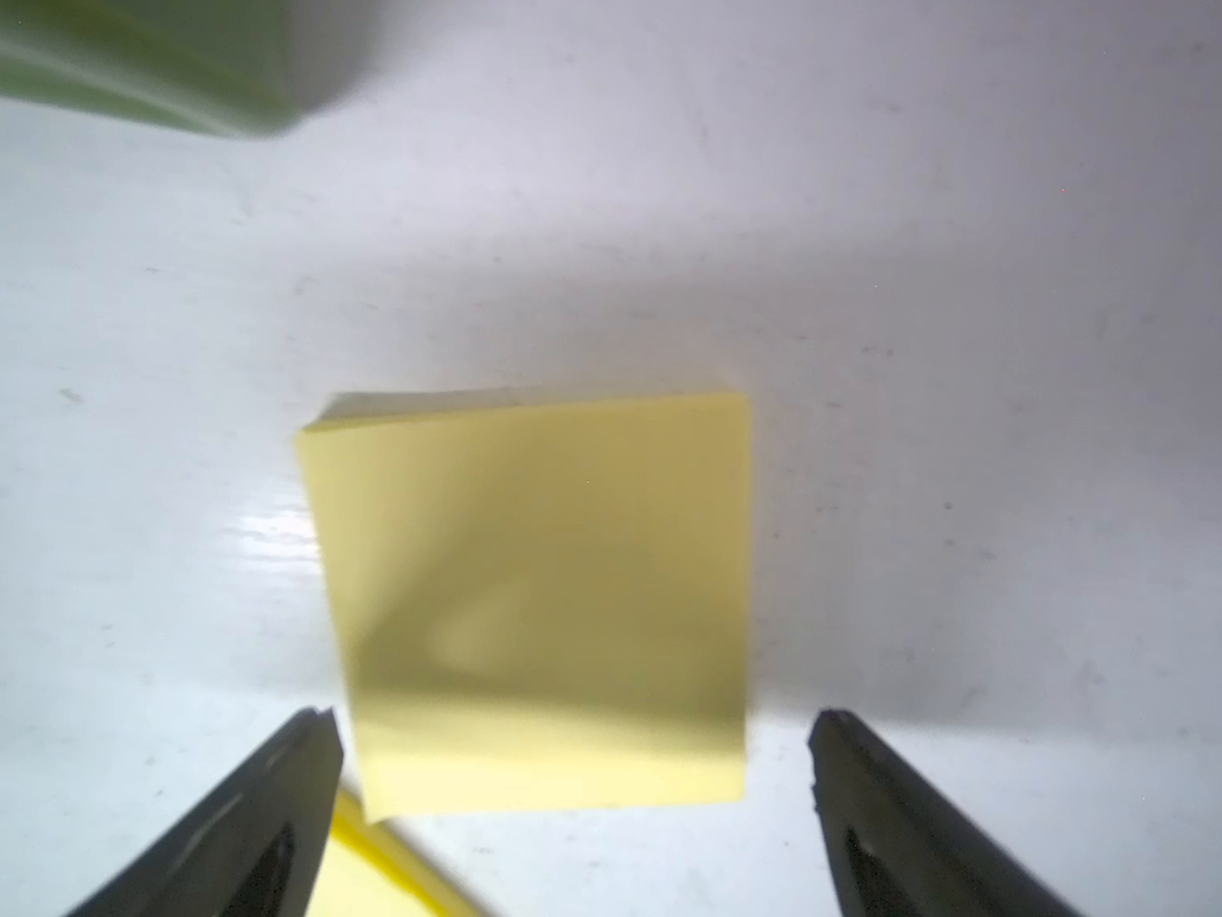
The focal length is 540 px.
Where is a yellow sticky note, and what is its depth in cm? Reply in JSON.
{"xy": [586, 631], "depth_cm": 9.9}
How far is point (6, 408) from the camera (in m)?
0.096
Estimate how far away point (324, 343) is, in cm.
9.3
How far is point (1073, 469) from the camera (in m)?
0.096
